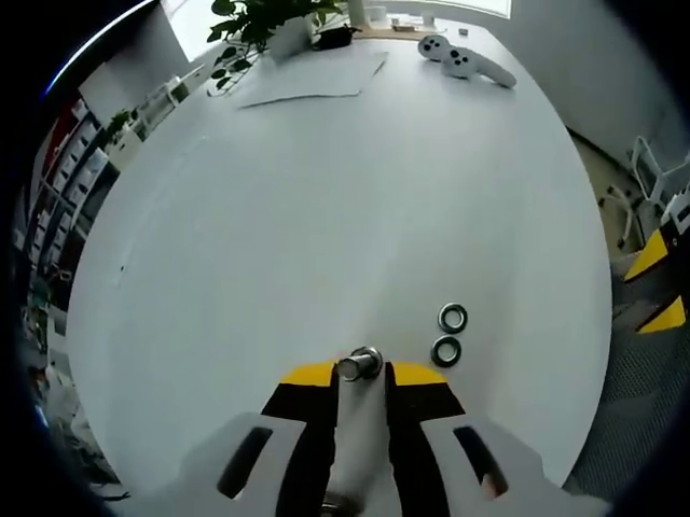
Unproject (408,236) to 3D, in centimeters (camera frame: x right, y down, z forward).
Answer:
(3.5, -1.8, 15.8)

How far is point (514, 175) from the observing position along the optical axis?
0.546ft

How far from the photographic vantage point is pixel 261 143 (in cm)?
23.4

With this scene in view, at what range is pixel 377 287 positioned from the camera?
0.147 metres

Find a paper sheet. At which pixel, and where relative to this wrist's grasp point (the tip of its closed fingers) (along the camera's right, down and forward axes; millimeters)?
(313, 80), offset (-76, -368, 174)

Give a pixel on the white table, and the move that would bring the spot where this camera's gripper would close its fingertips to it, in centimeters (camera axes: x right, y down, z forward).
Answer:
[322, 194], offset (-2.7, -10.7, 5.9)

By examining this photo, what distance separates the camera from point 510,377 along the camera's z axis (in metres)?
0.110

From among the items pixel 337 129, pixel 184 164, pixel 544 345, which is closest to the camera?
pixel 544 345

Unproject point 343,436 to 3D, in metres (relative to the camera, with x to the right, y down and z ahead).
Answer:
(-0.009, 0.109, 0.113)

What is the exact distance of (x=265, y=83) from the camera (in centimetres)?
34.1

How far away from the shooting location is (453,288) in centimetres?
13.9

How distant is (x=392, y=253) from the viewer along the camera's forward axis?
0.155 m

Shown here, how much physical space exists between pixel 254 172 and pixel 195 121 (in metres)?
0.375

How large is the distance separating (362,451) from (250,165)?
0.282m

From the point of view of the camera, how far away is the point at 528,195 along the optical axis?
15.6 cm

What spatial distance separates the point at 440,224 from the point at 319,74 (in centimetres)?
37.1

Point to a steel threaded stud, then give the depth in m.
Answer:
(360, 364), 0.118 m

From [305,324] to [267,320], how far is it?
0.096ft

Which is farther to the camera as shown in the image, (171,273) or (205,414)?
(171,273)

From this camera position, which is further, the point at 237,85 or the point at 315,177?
the point at 237,85
